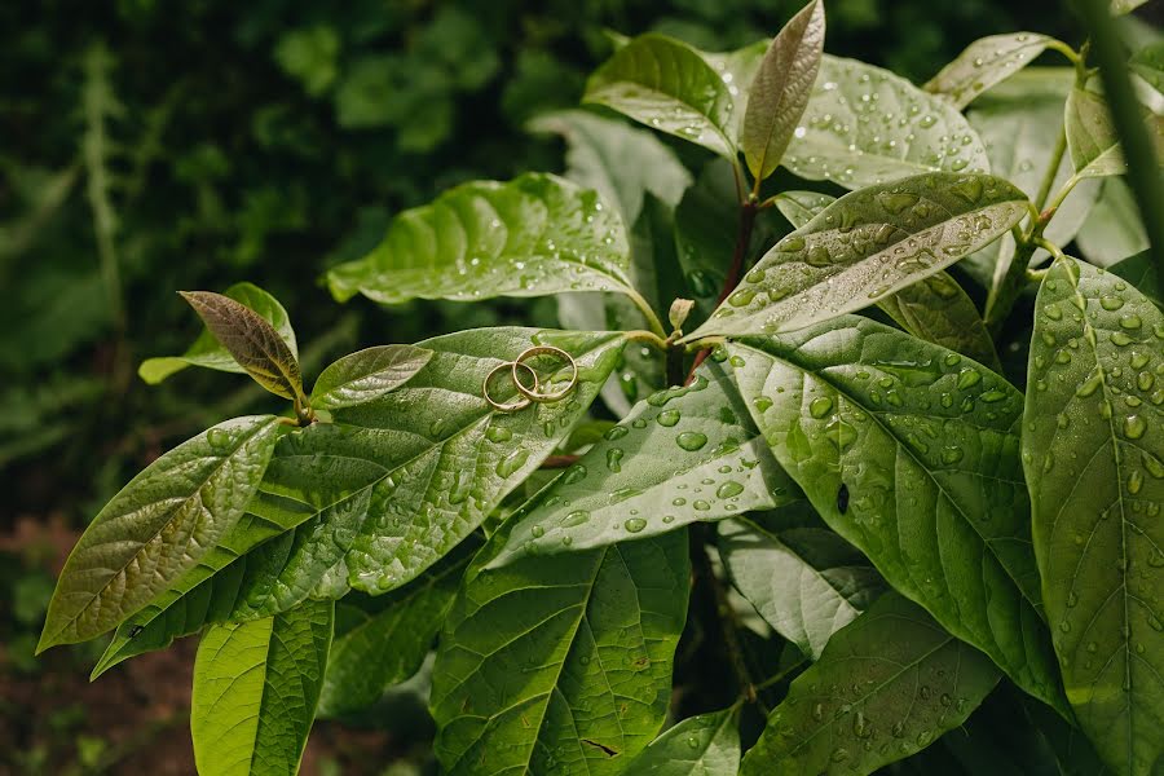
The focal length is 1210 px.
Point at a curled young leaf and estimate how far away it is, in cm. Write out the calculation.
Position in the image: (250, 342)
Opposite edges: (181, 291), (301, 392)
Apparent span = √((301 − 181)² + (392 − 291)²) = 157 px
Physical span ≈ 5.2 cm
Depth = focal length × physical span ÷ apparent span = 1210 × 5.2 ÷ 157 = 40.1 cm
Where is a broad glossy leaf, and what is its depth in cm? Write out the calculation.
Position in the image: (911, 475)
Opposite edges: (802, 331), (1062, 708)
Apparent span = √((1062 − 802)² + (708 − 331)²) = 458 px
Physical span ≈ 14.3 cm
Depth = focal length × physical span ÷ apparent span = 1210 × 14.3 ÷ 458 = 37.8 cm
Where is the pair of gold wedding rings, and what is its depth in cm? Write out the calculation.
Position in the image: (529, 370)
Opposite edges: (485, 396), (576, 362)
Apparent span = √((576 − 485)² + (396 − 362)²) = 97 px
Physical span ≈ 3.2 cm
Depth = focal length × physical span ÷ apparent span = 1210 × 3.2 ÷ 97 = 39.9 cm
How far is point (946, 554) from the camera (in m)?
0.37
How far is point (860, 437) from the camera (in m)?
0.38
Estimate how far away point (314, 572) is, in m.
0.39
